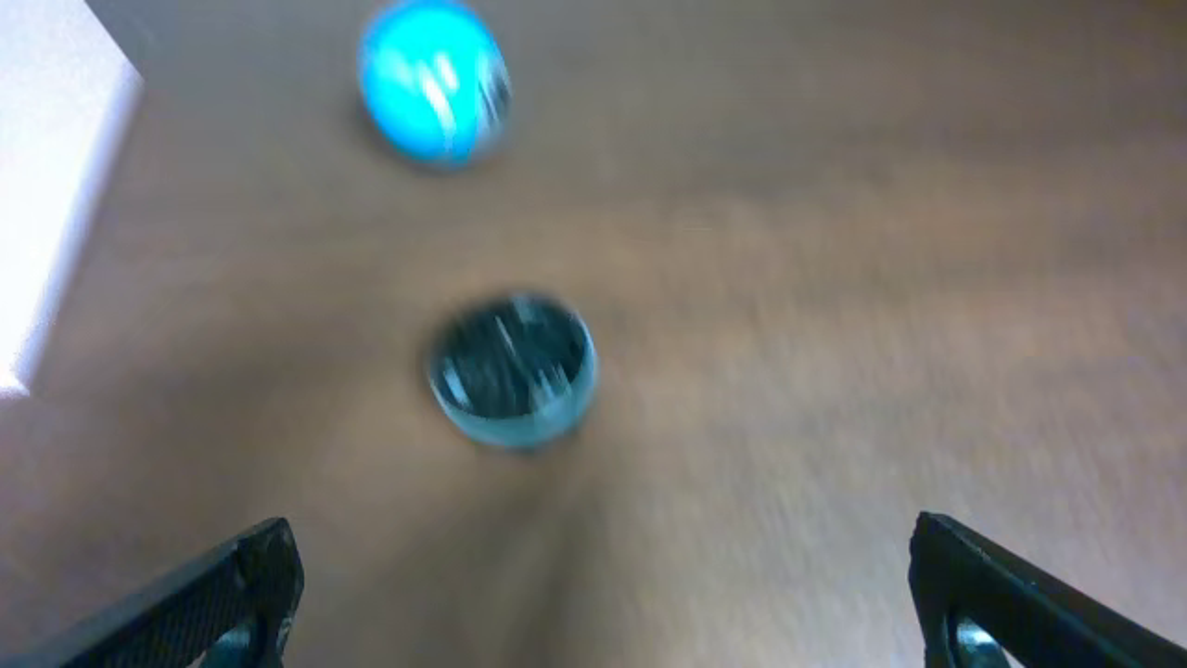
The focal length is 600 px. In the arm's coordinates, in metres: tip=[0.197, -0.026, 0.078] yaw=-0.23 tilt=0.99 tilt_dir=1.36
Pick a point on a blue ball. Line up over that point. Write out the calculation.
Blue ball: at (434, 84)
Where the gripper would land: (597, 621)
Error right in the image: about -0.060 m
Error up in the image: about 0.178 m
Image right, in the arm's axes = (cos(yaw), sin(yaw)) = (cos(-0.23), sin(-0.23)) = (0.974, -0.228)
Image up, in the arm's axes = (-sin(yaw), cos(yaw)) = (0.228, 0.974)
Move = error right * image right + error up * image up = -0.060 * (0.974, -0.228) + 0.178 * (0.228, 0.974) = (-0.018, 0.187) m
New position = tip + move = (0.197, -0.026) + (-0.018, 0.187) = (0.179, 0.161) m
Length of the move = sqrt((-0.018)^2 + 0.187^2) = 0.188 m
Lined up already (within 0.02 m)? 0.188 >= 0.02, so no
